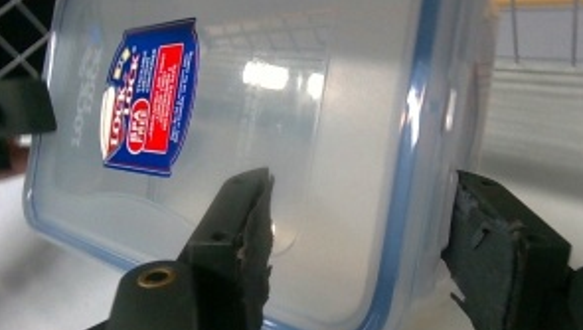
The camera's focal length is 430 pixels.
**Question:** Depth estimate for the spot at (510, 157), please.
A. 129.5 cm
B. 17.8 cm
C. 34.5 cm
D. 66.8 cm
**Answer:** B.

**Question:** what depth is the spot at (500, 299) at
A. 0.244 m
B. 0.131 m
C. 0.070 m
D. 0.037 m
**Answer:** C.

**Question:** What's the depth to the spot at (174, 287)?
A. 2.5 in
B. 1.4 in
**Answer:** A.

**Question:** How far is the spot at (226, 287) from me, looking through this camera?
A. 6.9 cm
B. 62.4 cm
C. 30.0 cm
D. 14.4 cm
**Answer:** A.

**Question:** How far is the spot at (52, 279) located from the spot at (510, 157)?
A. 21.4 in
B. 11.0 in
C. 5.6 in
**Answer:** B.

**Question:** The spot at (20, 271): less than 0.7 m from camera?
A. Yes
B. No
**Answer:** A.

